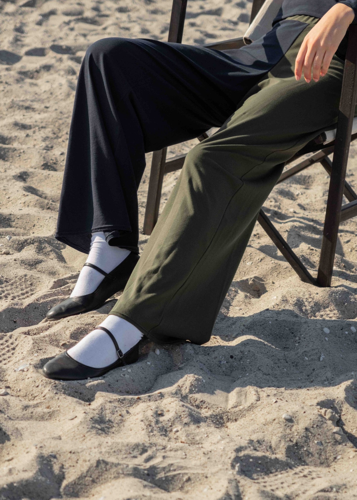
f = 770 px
From the image, the width of the navy blue trouser leg @ column 145, row 120 is estimated at one foot.
